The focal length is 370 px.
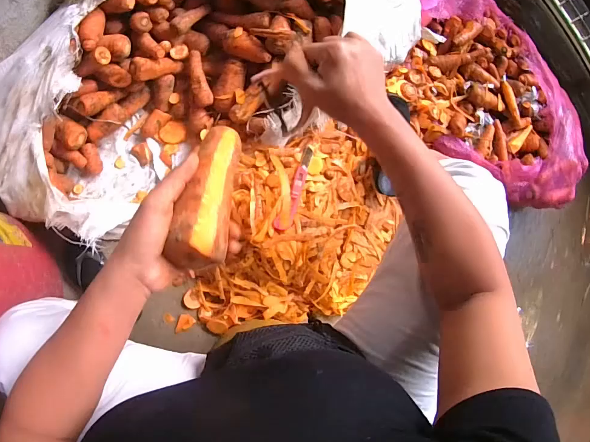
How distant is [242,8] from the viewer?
0.708m

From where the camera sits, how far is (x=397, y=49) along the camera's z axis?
2.429 ft

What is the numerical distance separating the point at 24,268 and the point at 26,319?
27.1cm

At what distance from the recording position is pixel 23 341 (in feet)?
0.936

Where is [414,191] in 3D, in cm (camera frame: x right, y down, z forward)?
(11.4, -2.7, 33.9)

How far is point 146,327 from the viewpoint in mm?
778

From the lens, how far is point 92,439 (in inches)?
8.95

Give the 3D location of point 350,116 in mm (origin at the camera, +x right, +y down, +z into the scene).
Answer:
(53, -94, 329)

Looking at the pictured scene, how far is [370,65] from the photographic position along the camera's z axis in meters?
0.320

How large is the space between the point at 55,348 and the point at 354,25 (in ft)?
2.370

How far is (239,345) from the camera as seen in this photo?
0.382 meters

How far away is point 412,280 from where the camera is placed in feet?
1.323

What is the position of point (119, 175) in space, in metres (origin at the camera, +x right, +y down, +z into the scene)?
(-0.388, -0.105, 0.758)

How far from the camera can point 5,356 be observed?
10.64 inches
